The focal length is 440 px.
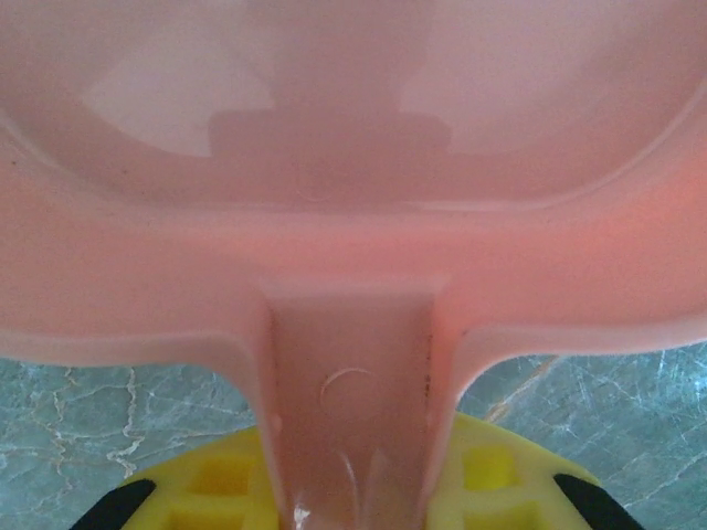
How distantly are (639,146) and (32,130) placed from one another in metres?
0.10

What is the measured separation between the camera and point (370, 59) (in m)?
0.07

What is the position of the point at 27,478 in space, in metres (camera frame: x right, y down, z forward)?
(-0.092, 0.061, 0.124)

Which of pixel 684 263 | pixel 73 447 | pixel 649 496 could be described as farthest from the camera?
pixel 649 496

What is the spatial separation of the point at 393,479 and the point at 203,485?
0.03 m

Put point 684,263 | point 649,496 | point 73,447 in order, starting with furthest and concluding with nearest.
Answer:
point 649,496 → point 73,447 → point 684,263

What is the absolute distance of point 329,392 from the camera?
2.47 inches

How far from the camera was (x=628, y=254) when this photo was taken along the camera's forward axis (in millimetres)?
65

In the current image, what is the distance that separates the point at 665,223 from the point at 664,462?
0.12m

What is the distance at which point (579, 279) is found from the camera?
0.06 metres

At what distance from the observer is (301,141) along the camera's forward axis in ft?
0.24

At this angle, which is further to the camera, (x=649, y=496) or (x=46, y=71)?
(x=649, y=496)

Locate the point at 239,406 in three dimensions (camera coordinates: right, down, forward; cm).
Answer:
(-2.9, 3.7, 11.5)

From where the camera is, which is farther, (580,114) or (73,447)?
(73,447)

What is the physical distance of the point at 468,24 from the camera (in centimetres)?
6.7

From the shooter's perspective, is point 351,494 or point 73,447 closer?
point 351,494

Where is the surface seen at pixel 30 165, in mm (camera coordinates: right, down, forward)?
(-53, -17, 71)

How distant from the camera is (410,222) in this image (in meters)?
0.07

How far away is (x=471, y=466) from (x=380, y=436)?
1.6 centimetres

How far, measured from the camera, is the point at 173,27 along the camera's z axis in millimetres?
66

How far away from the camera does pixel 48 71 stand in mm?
68

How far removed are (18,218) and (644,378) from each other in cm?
15.2

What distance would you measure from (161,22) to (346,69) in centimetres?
2.9
